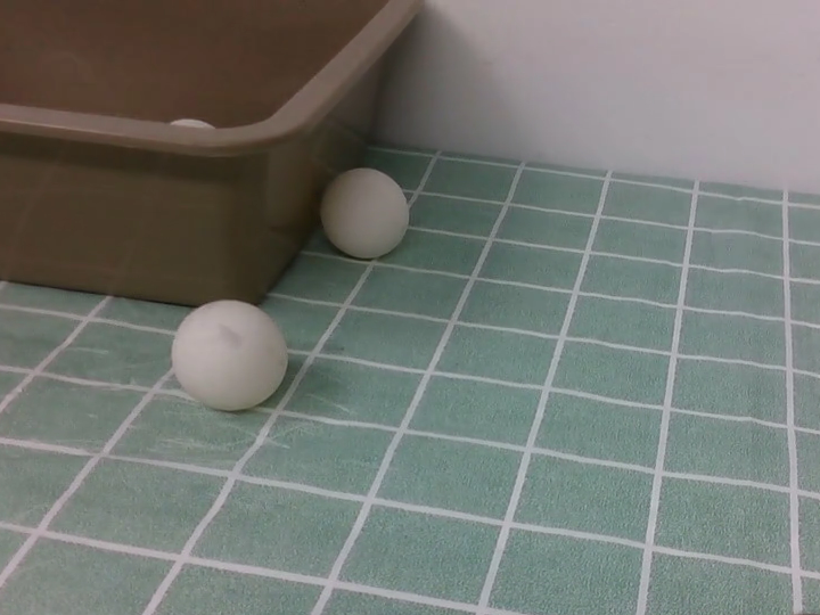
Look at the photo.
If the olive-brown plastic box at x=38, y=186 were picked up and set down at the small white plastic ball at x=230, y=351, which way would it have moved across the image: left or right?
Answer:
right
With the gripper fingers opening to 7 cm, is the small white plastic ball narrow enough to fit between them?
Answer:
Yes
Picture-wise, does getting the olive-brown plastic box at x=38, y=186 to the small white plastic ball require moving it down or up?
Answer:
down
